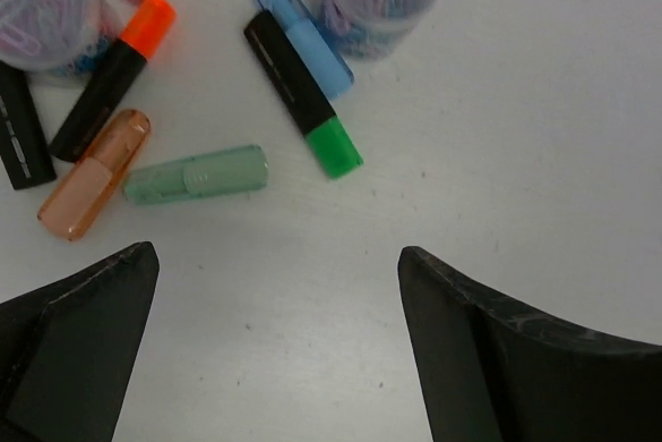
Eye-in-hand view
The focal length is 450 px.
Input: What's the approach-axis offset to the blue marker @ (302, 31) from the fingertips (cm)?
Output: Around 16.0 cm forward.
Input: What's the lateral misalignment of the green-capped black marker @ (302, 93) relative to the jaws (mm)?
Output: About 11 mm to the right.
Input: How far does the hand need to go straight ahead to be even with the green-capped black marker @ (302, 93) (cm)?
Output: 12.9 cm.
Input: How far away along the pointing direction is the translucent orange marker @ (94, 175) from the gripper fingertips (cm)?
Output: Estimated 8.9 cm.
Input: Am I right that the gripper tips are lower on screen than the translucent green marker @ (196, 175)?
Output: Yes.
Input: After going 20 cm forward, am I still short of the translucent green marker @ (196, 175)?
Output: No
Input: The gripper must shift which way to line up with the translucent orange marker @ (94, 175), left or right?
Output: Hmm, left.
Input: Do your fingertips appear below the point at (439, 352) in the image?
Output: No.
